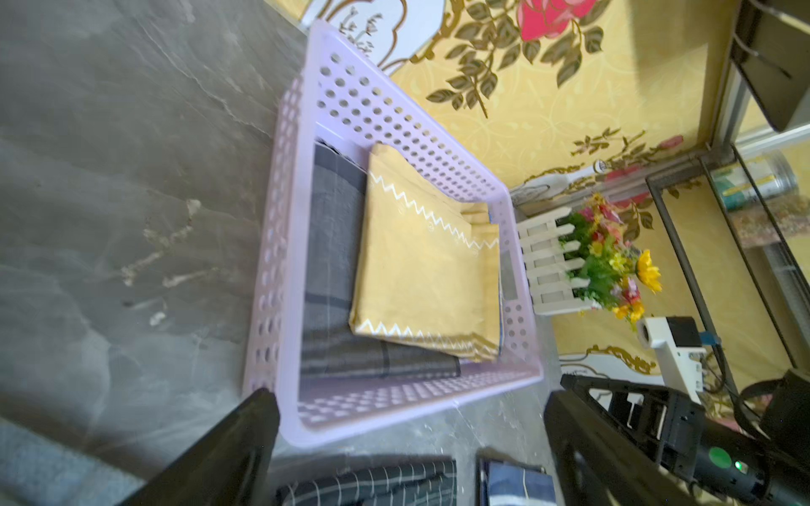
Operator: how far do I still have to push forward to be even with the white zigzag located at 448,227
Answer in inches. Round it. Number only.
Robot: 11
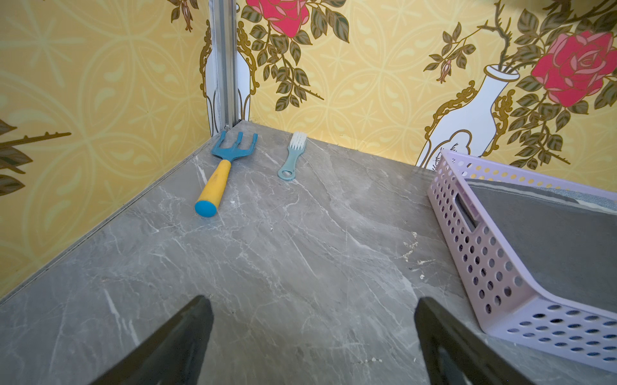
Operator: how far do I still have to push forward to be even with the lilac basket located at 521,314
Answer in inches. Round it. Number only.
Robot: 2
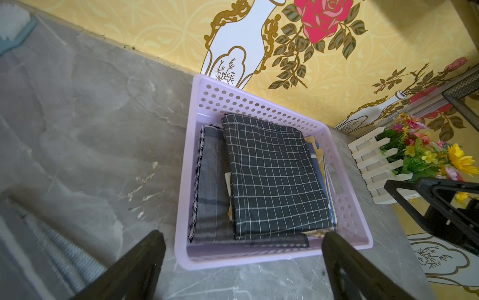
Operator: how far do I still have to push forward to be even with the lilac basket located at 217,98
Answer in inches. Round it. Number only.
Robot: 10
